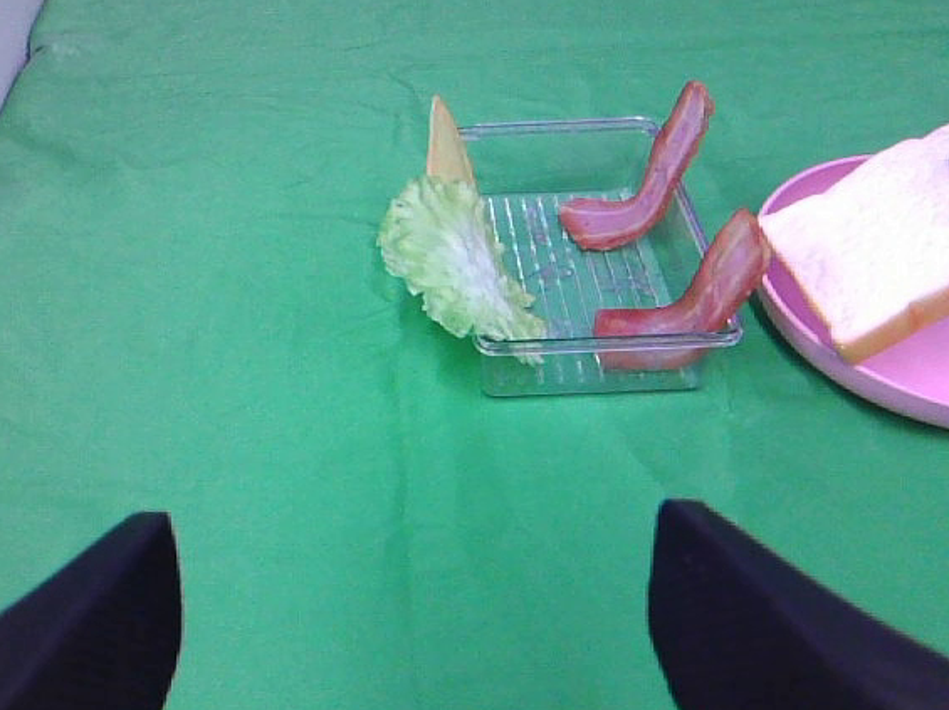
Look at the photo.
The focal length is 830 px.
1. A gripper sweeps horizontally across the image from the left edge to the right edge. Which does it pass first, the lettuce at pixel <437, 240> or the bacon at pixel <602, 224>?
The lettuce.
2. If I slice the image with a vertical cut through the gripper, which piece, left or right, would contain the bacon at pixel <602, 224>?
Right.
